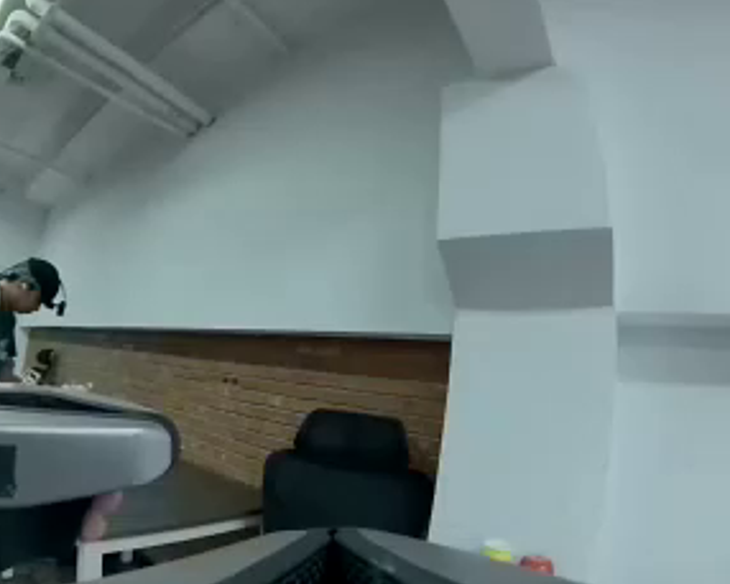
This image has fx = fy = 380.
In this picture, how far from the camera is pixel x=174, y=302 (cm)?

189.0 cm.

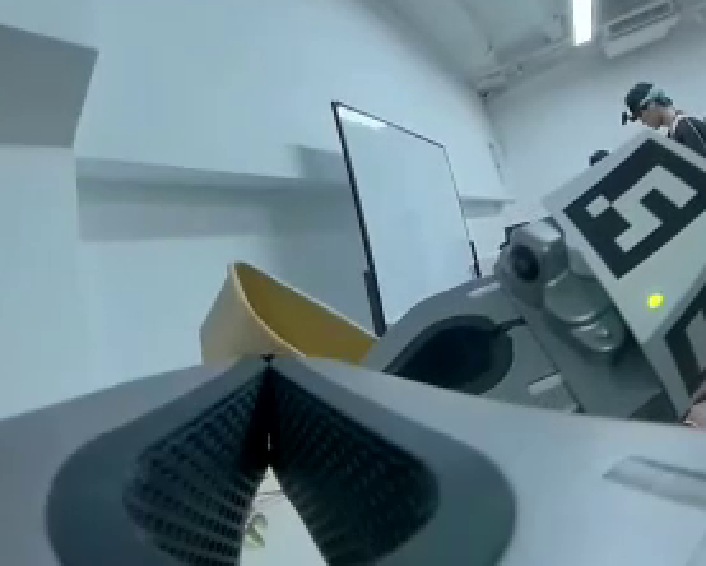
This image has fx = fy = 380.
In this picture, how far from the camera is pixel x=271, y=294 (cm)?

26.0 cm.

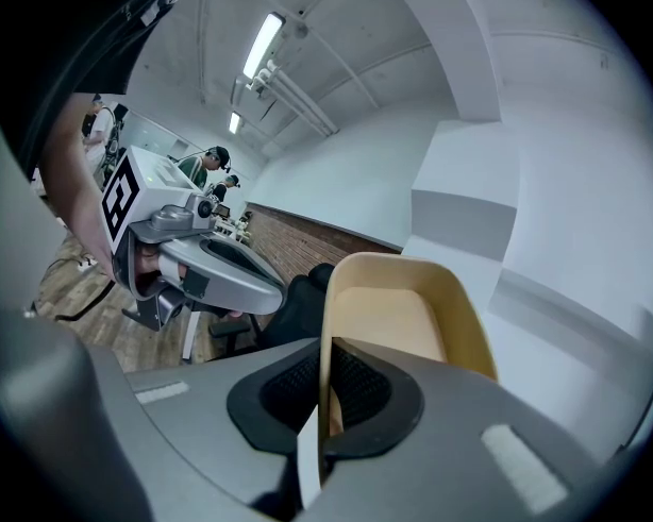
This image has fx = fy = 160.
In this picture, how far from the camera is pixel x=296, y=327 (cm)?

88.9 cm.

